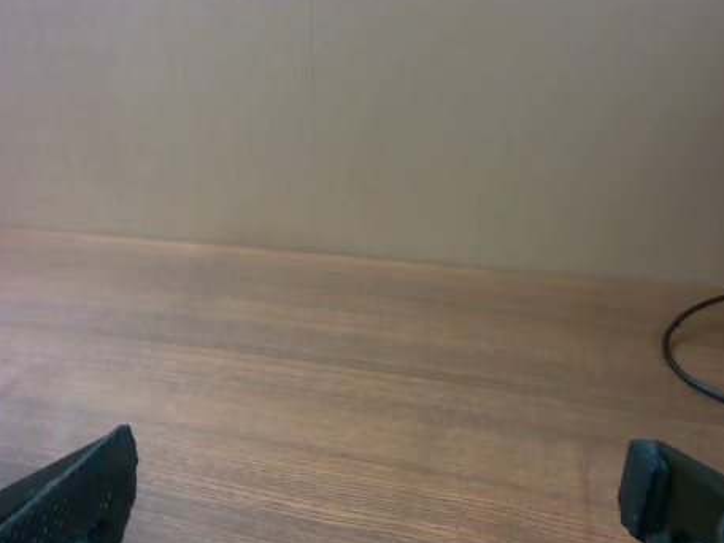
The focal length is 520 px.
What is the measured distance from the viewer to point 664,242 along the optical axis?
0.552 metres

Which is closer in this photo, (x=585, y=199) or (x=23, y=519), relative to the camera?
(x=23, y=519)

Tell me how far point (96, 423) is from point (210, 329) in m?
0.138

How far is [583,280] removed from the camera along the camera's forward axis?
1.910ft

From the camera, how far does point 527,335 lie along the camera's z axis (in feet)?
1.575

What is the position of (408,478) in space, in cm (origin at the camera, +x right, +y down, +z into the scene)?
(3.1, 13.4, 33.0)

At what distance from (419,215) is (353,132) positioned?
122mm

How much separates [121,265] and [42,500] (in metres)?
0.614

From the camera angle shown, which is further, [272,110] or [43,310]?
[272,110]

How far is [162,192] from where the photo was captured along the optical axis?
0.686 meters

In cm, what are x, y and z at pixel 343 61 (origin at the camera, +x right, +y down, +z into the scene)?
(-1.9, -22.8, 56.0)

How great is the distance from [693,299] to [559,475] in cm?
32.5

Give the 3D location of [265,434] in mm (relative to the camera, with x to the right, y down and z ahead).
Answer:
(-68, 116, 369)

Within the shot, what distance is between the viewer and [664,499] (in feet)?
0.269

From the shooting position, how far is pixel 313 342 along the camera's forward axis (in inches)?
18.74

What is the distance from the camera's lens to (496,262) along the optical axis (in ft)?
2.004

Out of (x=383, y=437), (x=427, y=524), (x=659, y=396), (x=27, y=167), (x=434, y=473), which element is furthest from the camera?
(x=27, y=167)

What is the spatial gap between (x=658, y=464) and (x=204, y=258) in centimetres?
62.4

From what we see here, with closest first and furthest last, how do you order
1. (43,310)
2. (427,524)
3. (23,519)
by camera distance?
(23,519) → (427,524) → (43,310)

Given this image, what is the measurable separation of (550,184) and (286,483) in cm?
41.4

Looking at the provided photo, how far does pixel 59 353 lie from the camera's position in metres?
0.467

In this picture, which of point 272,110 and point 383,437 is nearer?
point 383,437

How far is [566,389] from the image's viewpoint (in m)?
0.406
